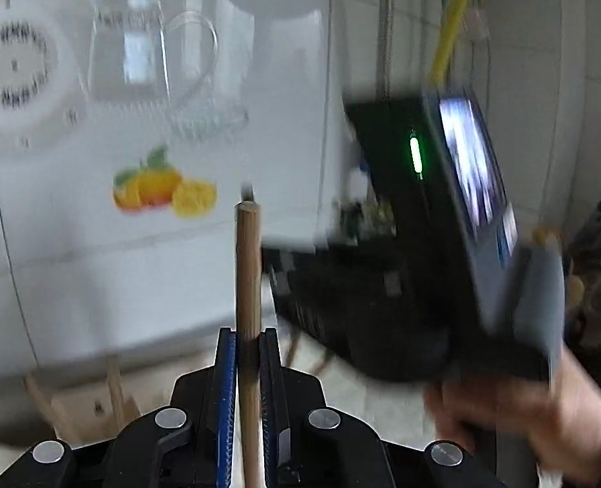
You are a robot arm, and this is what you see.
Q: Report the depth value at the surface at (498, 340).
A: 4.4 in
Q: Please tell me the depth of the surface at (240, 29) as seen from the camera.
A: 12.8 in
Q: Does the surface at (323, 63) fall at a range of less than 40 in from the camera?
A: Yep
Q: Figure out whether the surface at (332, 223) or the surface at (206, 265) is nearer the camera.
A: The surface at (206, 265)
